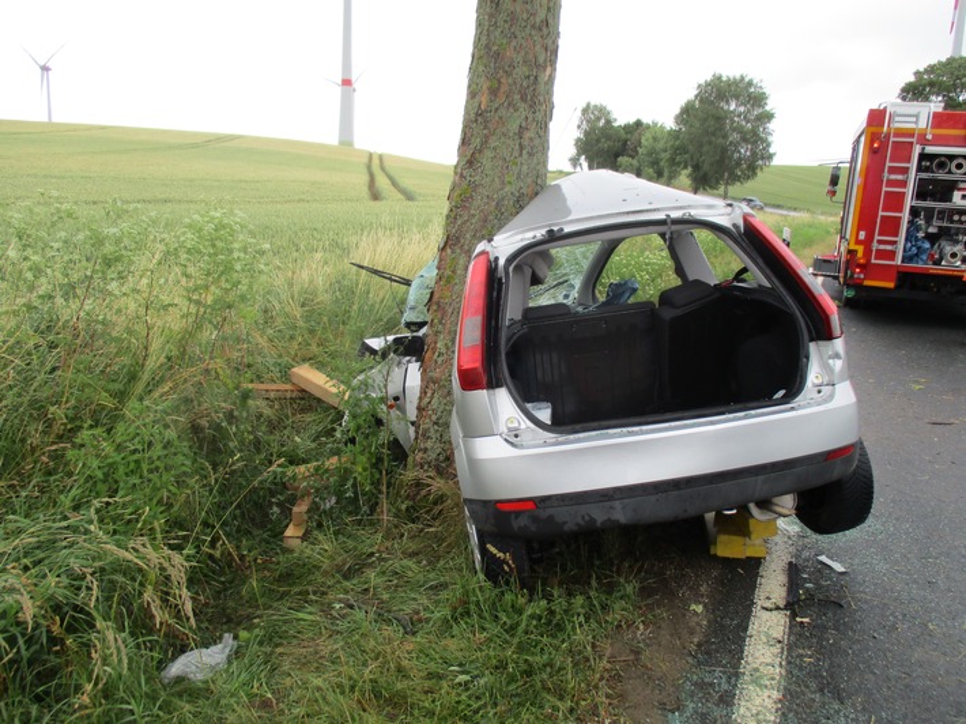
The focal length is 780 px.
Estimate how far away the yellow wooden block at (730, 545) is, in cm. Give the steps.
Edge pixels: (711, 544), (745, 548)
Real size ≈ 16.0 cm
Apparent size = √((745 - 711)² + (548 - 544)²) = 34 px
Distance from the camera = focal length · real size / apparent size = 780 · 16.0 / 34 = 367.1 cm
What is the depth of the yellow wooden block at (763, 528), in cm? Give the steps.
Edge pixels: (751, 528), (778, 528)
Real size ≈ 12.1 cm
Apparent size = 778 - 751 = 27 px
Distance from the camera = focal length · real size / apparent size = 780 · 12.1 / 27 = 349.6 cm
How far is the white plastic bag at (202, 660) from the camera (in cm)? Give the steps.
Edge pixels: (161, 680), (236, 643)
Real size ≈ 30.0 cm
Apparent size = √((236 - 161)² + (680 - 643)²) = 84 px
Distance from the camera = focal length · real size / apparent size = 780 · 30.0 / 84 = 278.6 cm
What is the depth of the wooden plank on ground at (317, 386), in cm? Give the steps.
Edge pixels: (291, 369), (344, 399)
Real size ≈ 39.9 cm
Apparent size = √((344 - 291)² + (399 - 369)²) = 61 px
Distance from the camera = focal length · real size / apparent size = 780 · 39.9 / 61 = 510.2 cm
